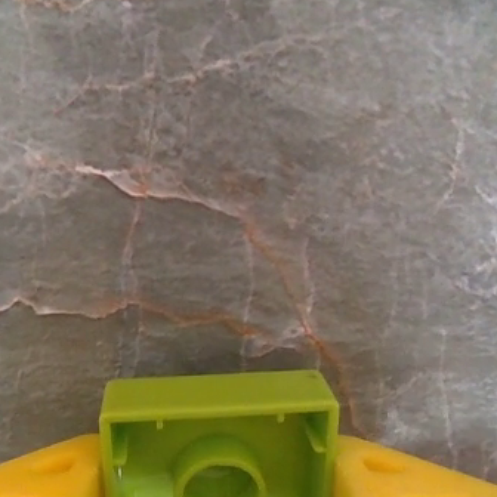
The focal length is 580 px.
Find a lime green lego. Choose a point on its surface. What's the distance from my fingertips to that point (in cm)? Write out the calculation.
Where the fingertips would meet: at (216, 463), depth ≈ 9.4 cm
Lime green lego: at (221, 460), depth ≈ 7.7 cm
Ahead = object depth - fingertip depth = 7.7 - 9.4 = -1.7 cm
Right of the fingertips ≈ 0.0 cm
Down from the fingertips ≈ -0.7 cm
Straight-line distance = √(ahead² + right² + down²) = √((-1.7)² + 0.0² + (-0.7)²) = 1.8 cm
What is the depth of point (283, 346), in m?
0.090
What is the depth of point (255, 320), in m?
0.088
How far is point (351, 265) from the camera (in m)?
0.087
